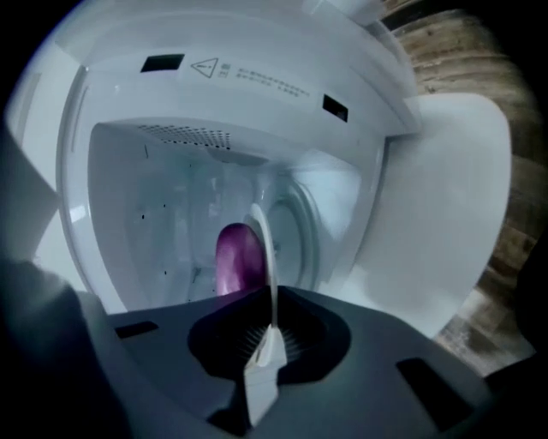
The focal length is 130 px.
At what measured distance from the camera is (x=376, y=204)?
0.336 feet

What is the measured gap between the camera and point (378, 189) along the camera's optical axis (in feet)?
0.323

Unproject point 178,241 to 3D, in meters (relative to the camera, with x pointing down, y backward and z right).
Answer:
(0.047, -0.229, -0.200)

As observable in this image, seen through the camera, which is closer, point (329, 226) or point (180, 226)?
point (329, 226)

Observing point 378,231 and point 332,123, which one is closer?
point 332,123

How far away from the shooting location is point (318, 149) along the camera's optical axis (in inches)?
2.79

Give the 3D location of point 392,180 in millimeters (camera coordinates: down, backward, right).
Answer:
(-36, -94, 110)

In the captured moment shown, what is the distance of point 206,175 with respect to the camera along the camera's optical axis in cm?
24.7

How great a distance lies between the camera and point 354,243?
115 mm

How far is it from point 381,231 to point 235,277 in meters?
0.145

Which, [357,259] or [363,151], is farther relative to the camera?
[357,259]

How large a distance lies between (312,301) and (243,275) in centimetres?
6.4

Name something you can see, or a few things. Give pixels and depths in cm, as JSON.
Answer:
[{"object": "purple eggplant", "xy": [235, 258], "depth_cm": 11.2}]

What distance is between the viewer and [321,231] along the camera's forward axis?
137 mm

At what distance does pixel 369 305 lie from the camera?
104mm

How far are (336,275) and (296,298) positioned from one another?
6.8cm

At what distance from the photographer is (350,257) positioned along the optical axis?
0.390ft

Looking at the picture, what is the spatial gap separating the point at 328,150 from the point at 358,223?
0.076 m
